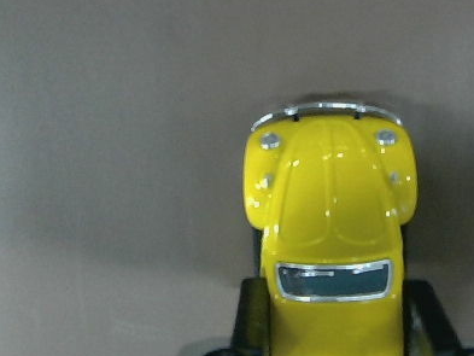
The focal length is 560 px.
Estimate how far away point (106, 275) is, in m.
0.18
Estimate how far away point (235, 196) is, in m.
0.17
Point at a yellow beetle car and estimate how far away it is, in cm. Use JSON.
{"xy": [329, 171], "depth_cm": 14.6}
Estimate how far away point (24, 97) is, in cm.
16.7
